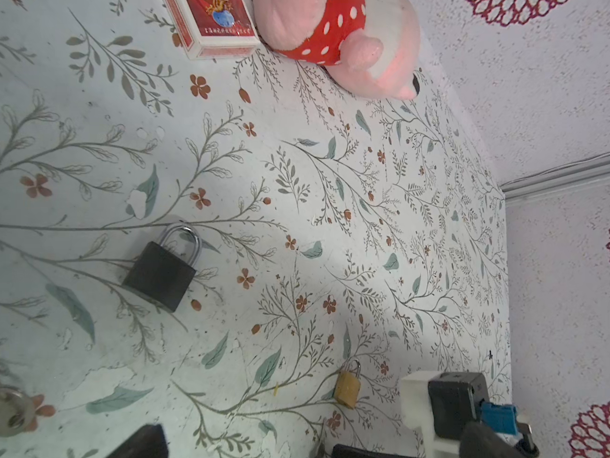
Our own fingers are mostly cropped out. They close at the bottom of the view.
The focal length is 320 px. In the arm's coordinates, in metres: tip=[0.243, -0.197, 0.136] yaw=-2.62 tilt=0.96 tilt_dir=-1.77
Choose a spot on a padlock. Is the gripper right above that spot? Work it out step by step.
Padlock: pixel (159, 276)
Spot straight below the gripper: (155, 387)
Gap right in the image ≈ -0.006 m
Gap up in the image ≈ 0.060 m
Image right, in the arm's axes = (cos(yaw), sin(yaw)) = (cos(-2.62), sin(-2.62)) = (-0.867, -0.498)
Image up, in the arm's axes = (-sin(yaw), cos(yaw)) = (0.498, -0.867)
Move = gap right × image right + gap up × image up = -0.006 × (-0.867, -0.498) + 0.060 × (0.498, -0.867) = (0.035, -0.049) m
New position = tip + move = (0.243, -0.197) + (0.035, -0.049) = (0.278, -0.246) m
Distance to move = √(0.035² + (-0.049)²) = 0.060 m
Lined up (within 0.02 m)? 0.060 ≥ 0.02, so no
